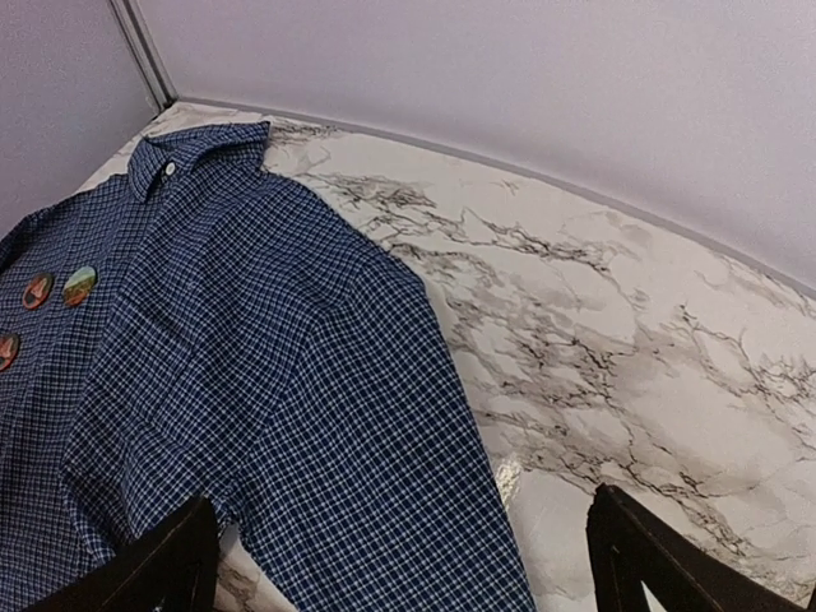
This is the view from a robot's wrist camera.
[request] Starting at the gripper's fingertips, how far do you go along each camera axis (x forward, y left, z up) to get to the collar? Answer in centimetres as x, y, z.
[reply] (27.5, 20.6, 20.0)
